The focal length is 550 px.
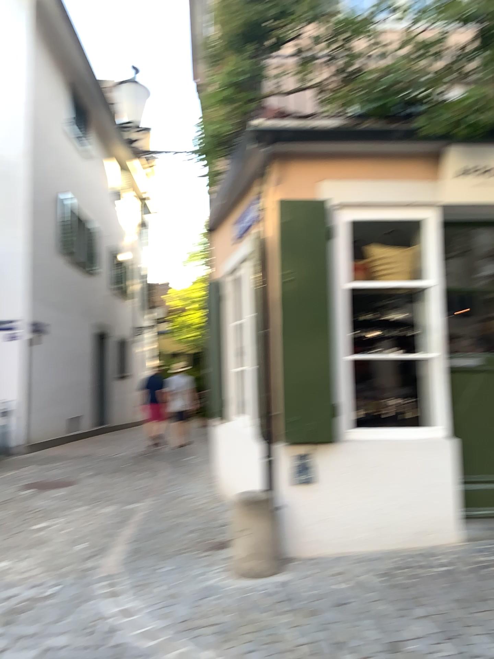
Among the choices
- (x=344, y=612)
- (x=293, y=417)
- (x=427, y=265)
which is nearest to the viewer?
(x=344, y=612)

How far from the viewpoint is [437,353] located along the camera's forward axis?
386 centimetres

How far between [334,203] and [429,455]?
6.17 feet

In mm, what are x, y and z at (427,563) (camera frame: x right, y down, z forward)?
(1122, 1494, 3391)

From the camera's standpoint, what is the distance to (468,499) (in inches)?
165

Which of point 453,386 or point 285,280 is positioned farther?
point 453,386

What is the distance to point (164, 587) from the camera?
129 inches

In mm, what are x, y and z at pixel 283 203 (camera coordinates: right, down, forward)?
(262, -840, 3867)

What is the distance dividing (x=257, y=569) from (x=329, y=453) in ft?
2.93

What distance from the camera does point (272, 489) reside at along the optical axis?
12.4ft

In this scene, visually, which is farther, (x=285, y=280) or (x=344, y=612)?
(x=285, y=280)

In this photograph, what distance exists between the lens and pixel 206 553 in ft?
12.5

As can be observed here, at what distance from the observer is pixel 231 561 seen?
3418 mm

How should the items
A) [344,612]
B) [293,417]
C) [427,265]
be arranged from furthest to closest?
[427,265]
[293,417]
[344,612]

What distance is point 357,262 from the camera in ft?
13.3

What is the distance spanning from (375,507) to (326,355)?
1.09m

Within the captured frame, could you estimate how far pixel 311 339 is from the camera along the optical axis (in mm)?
3736

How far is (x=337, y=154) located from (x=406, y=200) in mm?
605

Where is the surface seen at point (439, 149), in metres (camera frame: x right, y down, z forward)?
(1.38, -1.23, 3.90)

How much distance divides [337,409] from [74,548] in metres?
2.28

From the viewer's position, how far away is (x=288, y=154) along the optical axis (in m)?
3.98

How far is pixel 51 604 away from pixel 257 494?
1355 mm
